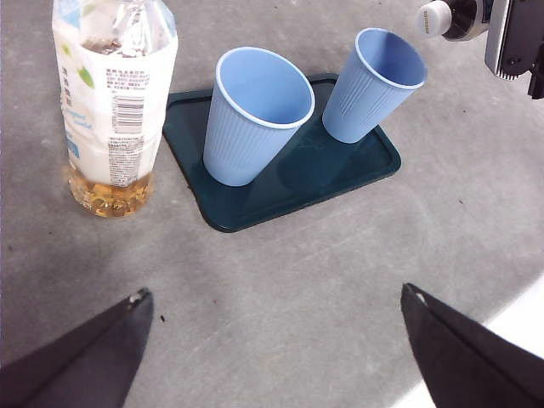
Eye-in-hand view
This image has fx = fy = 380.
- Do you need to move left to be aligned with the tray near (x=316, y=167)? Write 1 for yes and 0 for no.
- 0
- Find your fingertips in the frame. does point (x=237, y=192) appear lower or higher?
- higher
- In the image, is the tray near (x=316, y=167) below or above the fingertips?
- above
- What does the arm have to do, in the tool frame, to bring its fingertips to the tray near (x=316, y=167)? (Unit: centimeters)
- right 4.2 cm; down 4.1 cm; forward 31.1 cm
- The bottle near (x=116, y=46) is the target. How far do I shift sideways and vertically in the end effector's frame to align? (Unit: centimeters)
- left 8.1 cm; up 7.7 cm
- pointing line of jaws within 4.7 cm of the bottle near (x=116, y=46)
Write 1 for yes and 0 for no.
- 0
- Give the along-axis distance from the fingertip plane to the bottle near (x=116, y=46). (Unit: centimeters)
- roughly 10.1 cm
